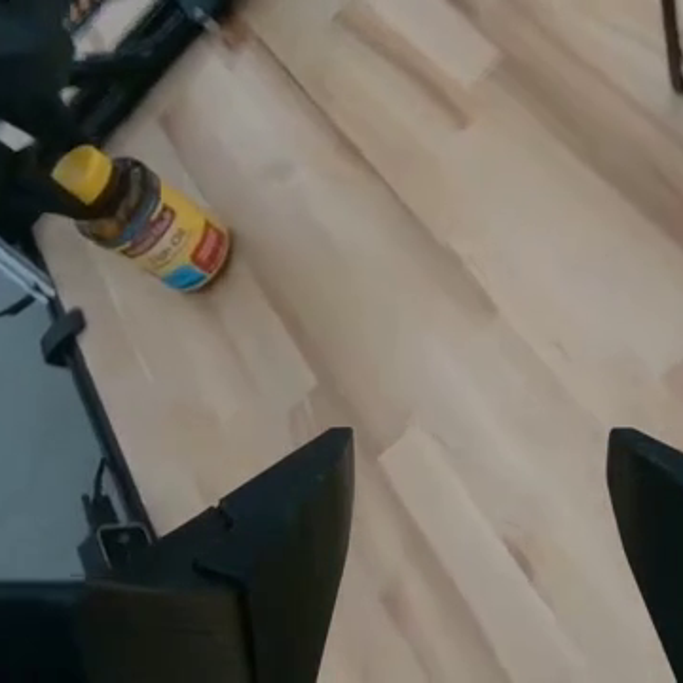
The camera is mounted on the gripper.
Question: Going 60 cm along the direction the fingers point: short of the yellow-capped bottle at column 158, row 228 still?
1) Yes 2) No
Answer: 2

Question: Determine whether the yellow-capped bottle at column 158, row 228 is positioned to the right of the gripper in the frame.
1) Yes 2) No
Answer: 2

